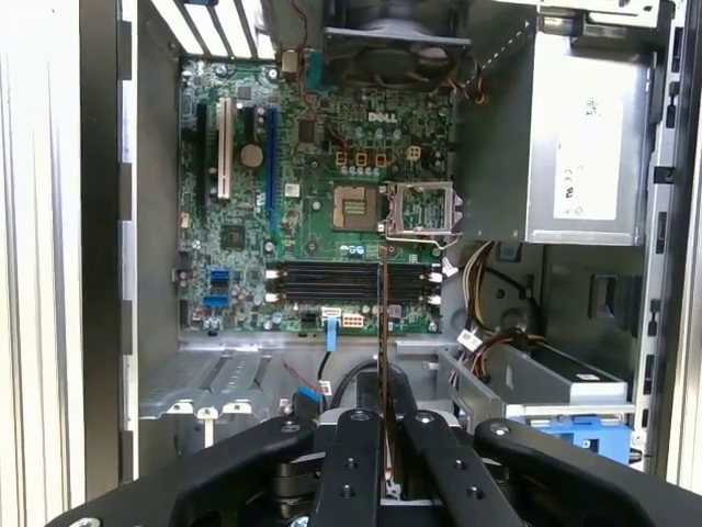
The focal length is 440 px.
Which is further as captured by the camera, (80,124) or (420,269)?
(420,269)

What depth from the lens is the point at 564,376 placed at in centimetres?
30.0

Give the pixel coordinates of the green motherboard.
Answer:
[241,235]

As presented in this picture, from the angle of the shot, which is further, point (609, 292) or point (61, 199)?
point (61, 199)

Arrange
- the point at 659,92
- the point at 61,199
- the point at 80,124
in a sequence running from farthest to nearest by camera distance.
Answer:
1. the point at 61,199
2. the point at 659,92
3. the point at 80,124

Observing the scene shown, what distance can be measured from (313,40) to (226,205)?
0.521ft

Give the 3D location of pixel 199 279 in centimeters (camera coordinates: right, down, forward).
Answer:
(-13.9, 1.0, 39.2)

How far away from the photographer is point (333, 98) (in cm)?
39.2

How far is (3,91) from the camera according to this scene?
0.381 m

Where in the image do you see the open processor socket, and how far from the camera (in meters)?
(418,210), 0.403 meters

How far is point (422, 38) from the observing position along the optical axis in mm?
257

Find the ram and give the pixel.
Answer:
(383, 318)

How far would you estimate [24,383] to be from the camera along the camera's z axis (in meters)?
0.405

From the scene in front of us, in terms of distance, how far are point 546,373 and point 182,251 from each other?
1.026 feet

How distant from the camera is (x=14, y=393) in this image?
0.405 meters

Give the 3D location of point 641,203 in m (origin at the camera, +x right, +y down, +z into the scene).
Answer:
(0.186, -0.042, 0.277)

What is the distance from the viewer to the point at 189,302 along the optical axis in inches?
15.44

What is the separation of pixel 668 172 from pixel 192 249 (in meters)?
0.365

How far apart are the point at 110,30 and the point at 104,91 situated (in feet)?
0.106

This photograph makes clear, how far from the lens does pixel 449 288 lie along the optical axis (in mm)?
425
